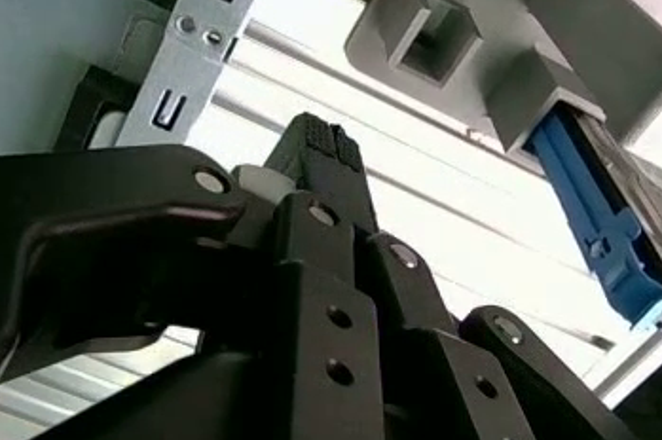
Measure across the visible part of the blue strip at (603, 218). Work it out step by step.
Actual size ≈ 2.0 cm
Opposite edges: (574, 233), (625, 208)
Size in pixels = sqrt((625 - 574)^2 + (233 - 208)^2) = 57 px
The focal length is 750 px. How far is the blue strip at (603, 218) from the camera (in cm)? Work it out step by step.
Depth = focal length * actual size / size in pixels = 750 * 2.0 / 57 = 26.3 cm
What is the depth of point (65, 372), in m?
0.480
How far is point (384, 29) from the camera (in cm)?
34.3
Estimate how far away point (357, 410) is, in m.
0.080
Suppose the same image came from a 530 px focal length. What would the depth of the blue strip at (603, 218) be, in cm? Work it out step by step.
Depth = focal length * actual size / size in pixels = 530 * 2.0 / 57 = 18.6 cm
